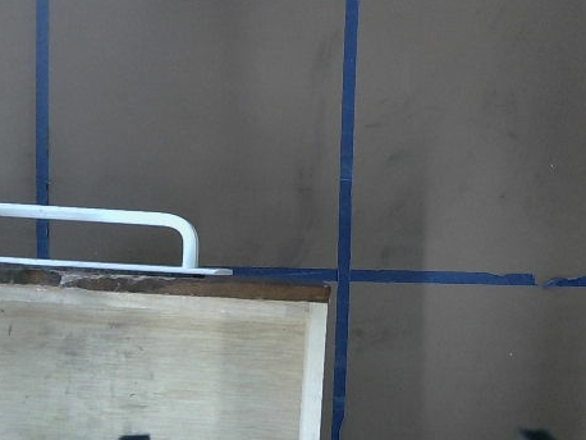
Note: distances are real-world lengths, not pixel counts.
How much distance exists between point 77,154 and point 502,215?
0.344 meters

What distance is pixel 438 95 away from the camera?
469 mm

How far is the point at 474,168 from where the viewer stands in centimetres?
47.3

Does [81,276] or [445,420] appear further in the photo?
[445,420]

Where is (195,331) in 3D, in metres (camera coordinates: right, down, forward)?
(-0.062, 0.071, 0.372)

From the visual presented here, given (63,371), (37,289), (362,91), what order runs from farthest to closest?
(362,91) → (63,371) → (37,289)

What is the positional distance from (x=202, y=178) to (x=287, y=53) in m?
0.120

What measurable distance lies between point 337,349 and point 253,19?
27.3cm

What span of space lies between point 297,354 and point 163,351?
0.084 m

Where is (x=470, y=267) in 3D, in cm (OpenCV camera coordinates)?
(14.3, 3.9, 47.9)

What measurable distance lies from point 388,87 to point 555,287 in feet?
0.691

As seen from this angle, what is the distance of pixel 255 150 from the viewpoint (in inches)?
18.61

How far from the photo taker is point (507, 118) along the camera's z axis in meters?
0.470

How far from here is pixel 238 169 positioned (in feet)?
1.555

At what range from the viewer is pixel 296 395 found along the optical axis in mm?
370

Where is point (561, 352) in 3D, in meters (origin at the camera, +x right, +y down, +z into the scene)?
(0.219, 0.108, 0.484)

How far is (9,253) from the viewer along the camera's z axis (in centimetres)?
47.9

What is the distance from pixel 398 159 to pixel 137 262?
8.91 inches

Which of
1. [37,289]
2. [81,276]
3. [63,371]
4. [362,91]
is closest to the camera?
[81,276]

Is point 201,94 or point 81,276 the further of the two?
point 201,94

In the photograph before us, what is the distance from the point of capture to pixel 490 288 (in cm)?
48.0

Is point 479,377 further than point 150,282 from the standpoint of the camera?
Yes

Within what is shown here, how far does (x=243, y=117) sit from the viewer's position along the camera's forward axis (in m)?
0.471
